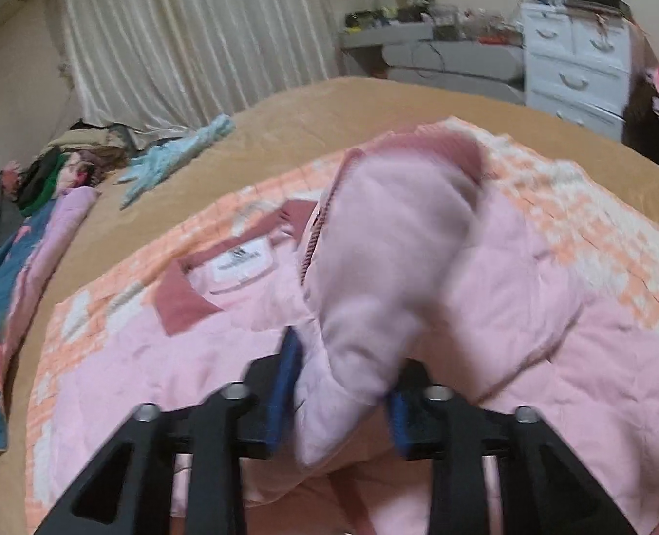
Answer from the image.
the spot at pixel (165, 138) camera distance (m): 1.9
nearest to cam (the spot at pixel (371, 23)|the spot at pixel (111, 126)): spot at pixel (111, 126)
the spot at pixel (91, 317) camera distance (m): 0.4
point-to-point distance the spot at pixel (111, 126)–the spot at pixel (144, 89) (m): 0.4
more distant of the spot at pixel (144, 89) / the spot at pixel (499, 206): spot at pixel (144, 89)
